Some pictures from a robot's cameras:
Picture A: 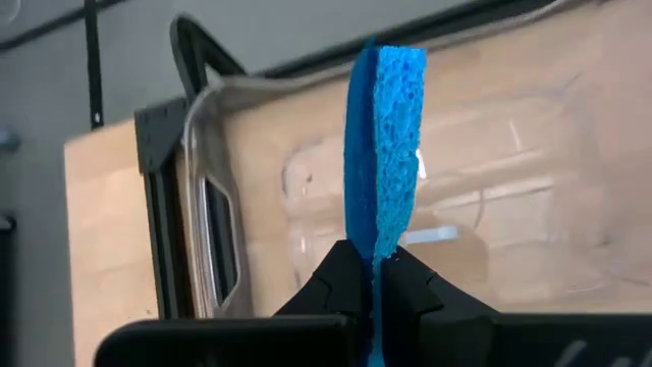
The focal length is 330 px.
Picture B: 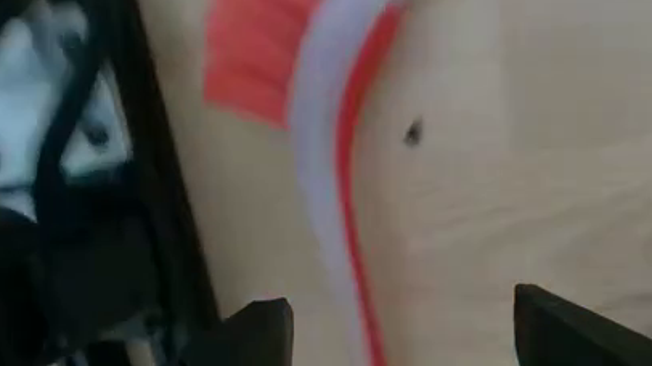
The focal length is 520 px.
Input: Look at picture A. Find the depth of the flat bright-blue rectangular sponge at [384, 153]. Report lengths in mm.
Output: Around 78 mm.
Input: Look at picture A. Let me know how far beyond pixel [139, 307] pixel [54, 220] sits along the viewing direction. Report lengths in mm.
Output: By about 1136 mm.
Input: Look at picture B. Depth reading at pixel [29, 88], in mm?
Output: Approximately 192 mm.
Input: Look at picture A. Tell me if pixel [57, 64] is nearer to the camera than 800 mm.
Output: no
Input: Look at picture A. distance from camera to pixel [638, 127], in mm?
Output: Approximately 221 mm.
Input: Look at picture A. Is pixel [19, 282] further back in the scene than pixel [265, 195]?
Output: yes
